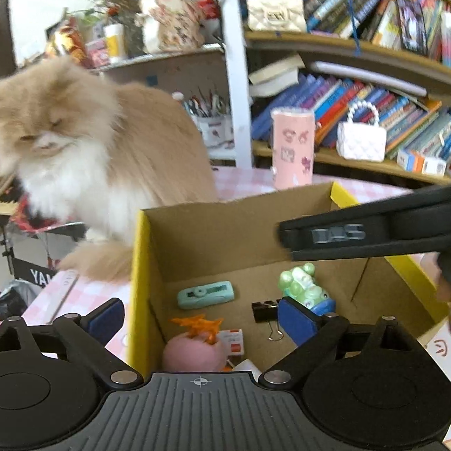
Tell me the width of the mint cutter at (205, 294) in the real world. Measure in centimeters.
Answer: 2.6
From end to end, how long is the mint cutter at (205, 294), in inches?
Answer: 2.7
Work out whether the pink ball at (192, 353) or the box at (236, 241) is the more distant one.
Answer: box
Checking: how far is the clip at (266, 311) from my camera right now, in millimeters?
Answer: 279
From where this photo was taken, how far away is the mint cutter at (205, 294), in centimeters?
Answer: 30.4
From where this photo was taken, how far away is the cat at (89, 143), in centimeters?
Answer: 28.2
